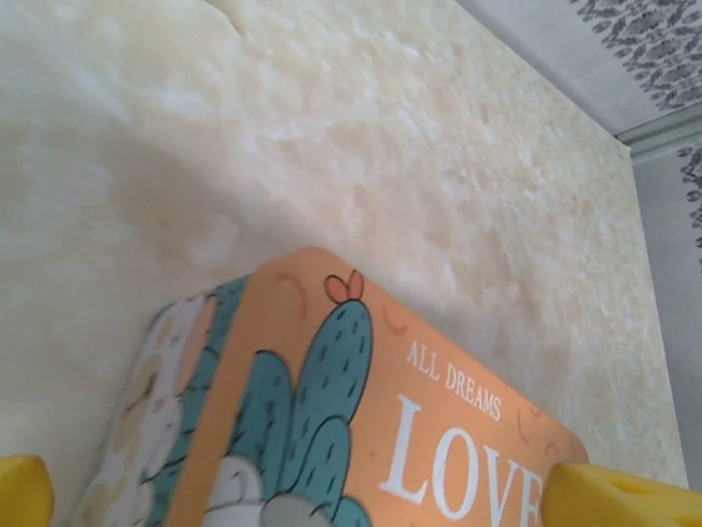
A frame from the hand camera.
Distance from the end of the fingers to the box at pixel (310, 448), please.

0.6 inches

